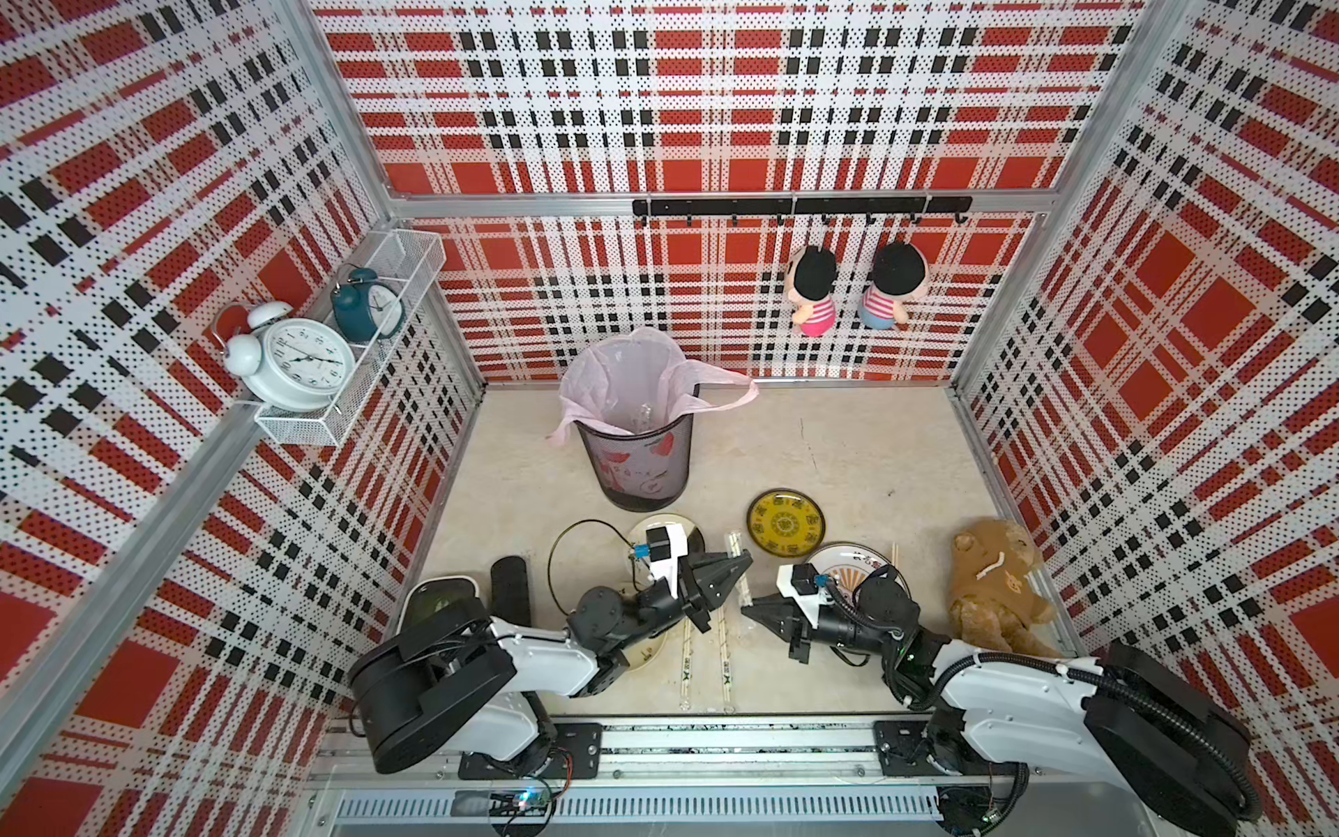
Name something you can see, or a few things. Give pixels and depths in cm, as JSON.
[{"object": "black mesh trash bin", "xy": [639, 471], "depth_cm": 89.1}, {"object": "pink plastic bin liner", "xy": [641, 381], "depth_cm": 96.4}]
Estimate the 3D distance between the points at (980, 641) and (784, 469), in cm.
46.5
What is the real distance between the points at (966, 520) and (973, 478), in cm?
10.6
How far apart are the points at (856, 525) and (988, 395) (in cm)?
48.3
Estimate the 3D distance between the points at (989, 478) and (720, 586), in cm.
73.3
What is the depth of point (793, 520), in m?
0.993
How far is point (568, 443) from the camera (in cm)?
85.7
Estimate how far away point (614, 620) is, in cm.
58.7
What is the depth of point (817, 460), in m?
1.092
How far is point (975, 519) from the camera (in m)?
1.001
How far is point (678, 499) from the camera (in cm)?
103.0
